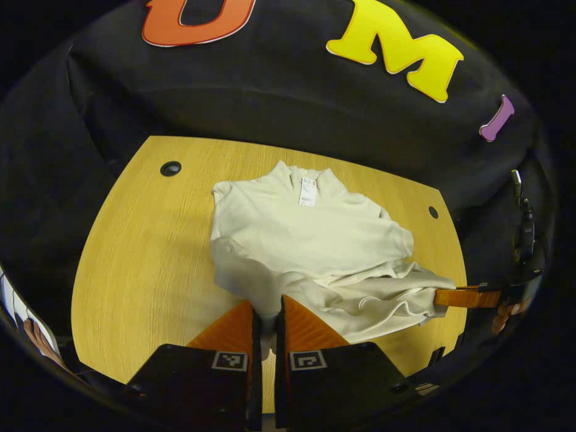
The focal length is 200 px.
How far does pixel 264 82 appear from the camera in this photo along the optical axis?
1.158 feet

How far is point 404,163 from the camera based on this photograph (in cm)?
55.1

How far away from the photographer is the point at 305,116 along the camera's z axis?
1.415ft

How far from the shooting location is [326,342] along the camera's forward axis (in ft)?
0.263

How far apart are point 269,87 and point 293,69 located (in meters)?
0.077

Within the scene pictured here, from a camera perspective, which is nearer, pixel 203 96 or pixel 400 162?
pixel 203 96

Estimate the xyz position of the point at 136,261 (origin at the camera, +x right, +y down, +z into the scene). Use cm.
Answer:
(-26.8, 9.3, 26.9)

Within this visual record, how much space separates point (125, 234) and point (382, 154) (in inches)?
27.35

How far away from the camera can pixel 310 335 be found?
88 millimetres

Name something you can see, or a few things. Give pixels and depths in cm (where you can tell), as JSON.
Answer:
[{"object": "cream-white long-sleeved sweatshirt", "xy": [309, 238]}, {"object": "yellow wood-grain counter", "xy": [141, 263], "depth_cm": 27.0}]

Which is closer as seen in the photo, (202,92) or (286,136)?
(202,92)

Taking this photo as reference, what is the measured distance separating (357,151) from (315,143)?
12.8 centimetres

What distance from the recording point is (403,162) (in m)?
0.547

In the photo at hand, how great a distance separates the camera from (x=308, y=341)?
8.2 centimetres

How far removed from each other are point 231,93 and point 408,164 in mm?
578

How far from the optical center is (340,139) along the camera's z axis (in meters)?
0.492

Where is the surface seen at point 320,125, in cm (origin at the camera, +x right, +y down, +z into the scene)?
(8.7, -26.0, 45.4)
